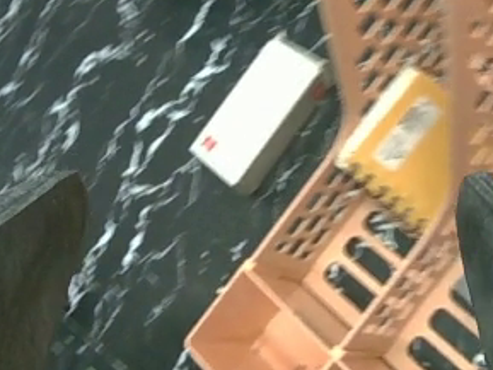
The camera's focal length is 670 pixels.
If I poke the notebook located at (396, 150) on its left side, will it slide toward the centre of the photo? no
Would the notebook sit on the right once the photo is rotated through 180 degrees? no
